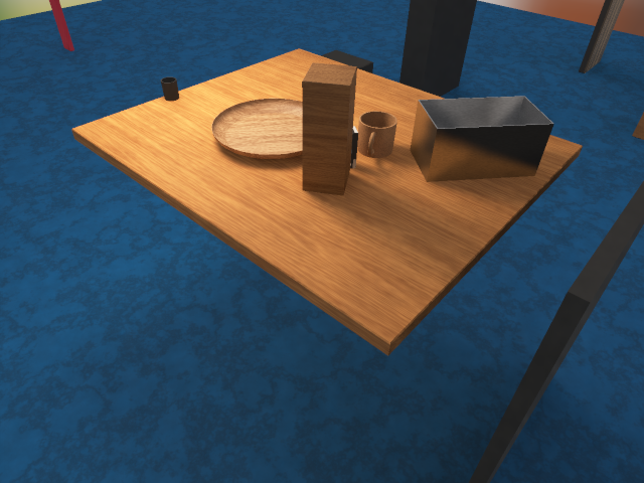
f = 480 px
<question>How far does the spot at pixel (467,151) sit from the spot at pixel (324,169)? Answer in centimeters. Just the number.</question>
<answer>29.2</answer>
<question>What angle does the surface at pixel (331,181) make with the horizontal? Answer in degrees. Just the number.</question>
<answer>90</answer>
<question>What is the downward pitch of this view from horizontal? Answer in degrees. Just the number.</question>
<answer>41</answer>
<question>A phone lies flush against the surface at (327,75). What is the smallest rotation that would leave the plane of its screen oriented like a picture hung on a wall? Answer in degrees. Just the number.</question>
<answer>90</answer>
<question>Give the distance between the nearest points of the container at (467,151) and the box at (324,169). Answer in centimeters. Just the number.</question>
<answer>15.3</answer>
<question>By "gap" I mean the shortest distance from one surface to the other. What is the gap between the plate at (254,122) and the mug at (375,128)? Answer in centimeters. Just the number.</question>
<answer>6.3</answer>
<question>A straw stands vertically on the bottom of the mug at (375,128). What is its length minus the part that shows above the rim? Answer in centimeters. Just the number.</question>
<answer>6.9</answer>
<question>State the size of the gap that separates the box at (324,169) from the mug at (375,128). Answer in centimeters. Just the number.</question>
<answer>4.9</answer>
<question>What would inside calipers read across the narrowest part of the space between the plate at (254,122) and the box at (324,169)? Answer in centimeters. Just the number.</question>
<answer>3.1</answer>
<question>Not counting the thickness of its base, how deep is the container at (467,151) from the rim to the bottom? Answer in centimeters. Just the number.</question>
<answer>11.9</answer>
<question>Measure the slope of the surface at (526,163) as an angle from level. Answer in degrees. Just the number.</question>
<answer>90</answer>
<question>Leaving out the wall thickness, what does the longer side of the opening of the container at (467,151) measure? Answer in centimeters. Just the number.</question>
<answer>23.5</answer>
